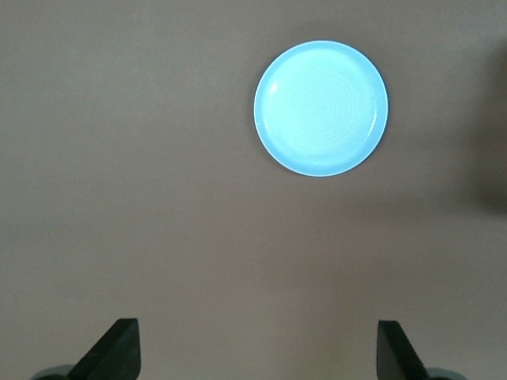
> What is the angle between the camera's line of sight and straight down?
Roughly 14°
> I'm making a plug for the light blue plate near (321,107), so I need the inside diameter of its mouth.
Roughly 17 cm
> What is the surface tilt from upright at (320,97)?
Roughly 90°
